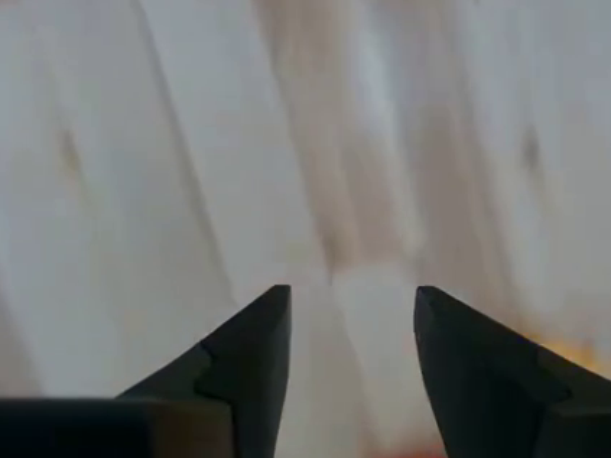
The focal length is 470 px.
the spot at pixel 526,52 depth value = 7.9 in
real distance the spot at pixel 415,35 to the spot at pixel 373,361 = 5.7 in
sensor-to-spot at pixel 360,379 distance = 8.4 in
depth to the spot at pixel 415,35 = 7.7 in
